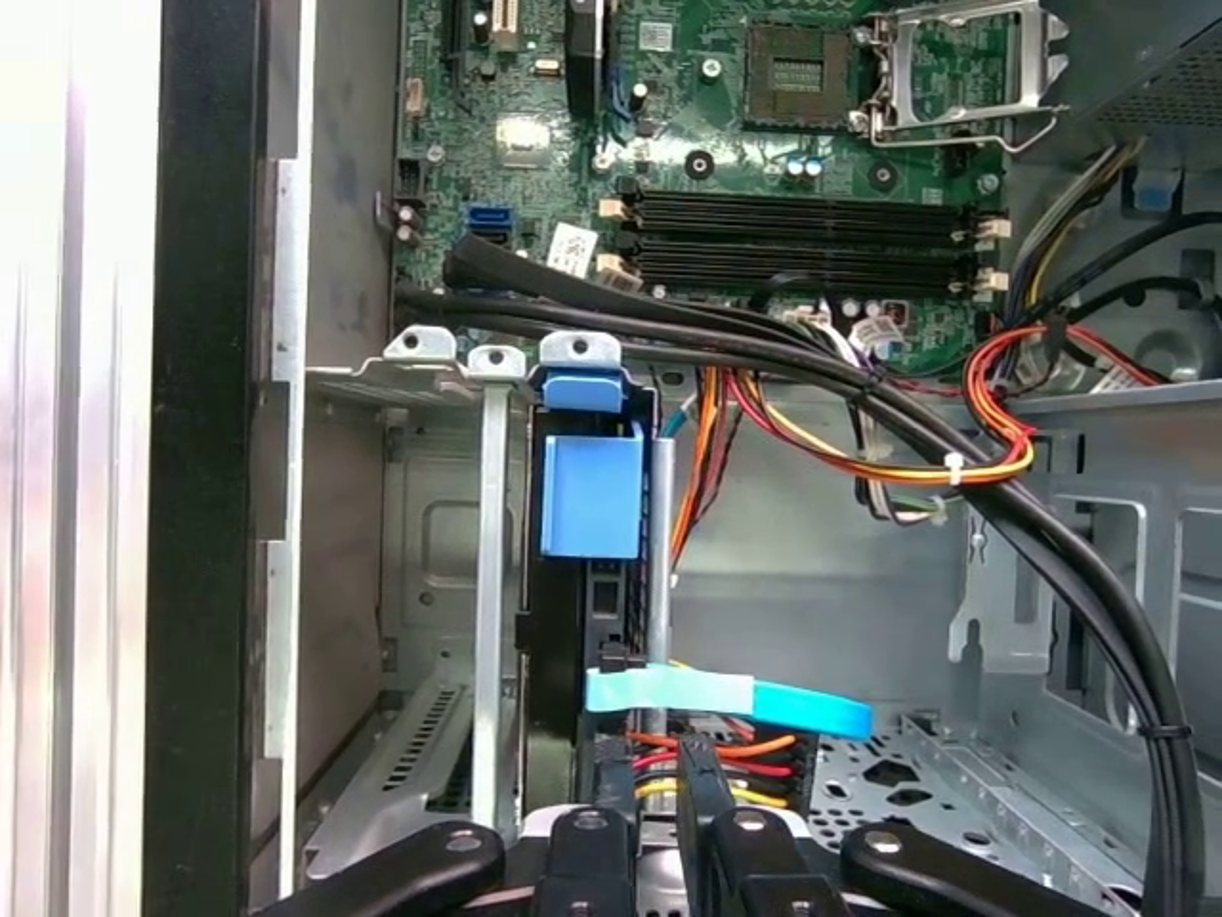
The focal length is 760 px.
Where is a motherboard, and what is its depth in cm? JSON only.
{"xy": [673, 151], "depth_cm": 30.2}
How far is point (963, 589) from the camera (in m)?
0.275
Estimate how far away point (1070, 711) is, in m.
0.258
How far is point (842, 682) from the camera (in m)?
0.327
